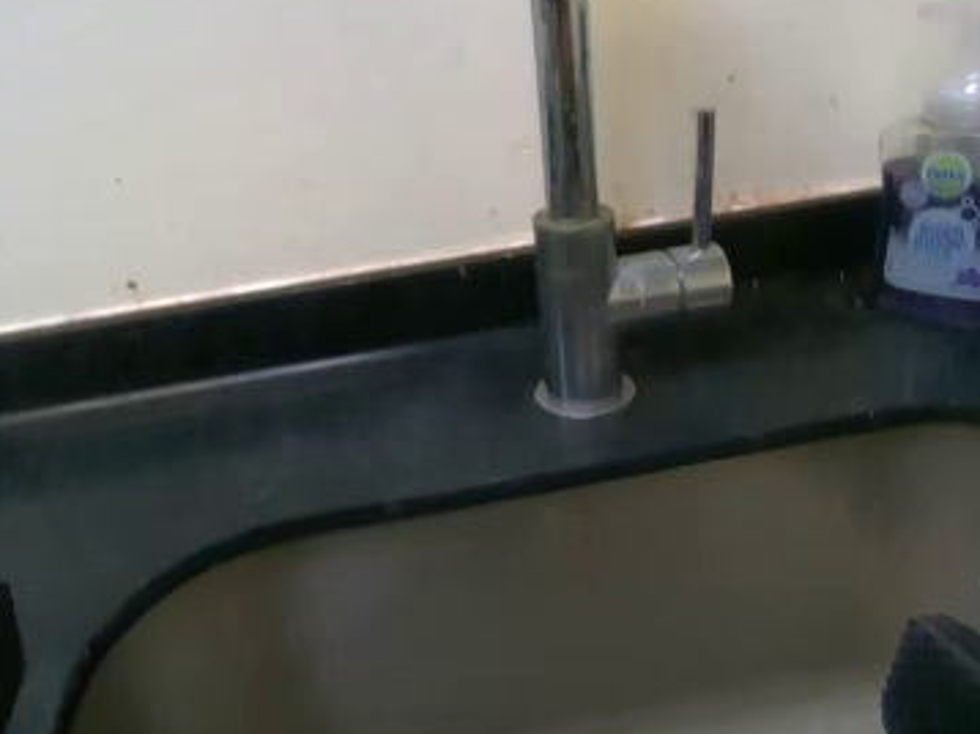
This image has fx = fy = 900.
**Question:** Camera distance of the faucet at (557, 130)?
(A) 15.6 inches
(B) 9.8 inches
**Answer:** (A) 15.6 inches

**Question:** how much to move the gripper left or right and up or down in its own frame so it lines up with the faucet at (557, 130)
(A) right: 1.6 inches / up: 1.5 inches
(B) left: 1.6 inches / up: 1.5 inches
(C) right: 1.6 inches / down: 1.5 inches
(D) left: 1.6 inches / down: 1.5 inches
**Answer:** (C) right: 1.6 inches / down: 1.5 inches

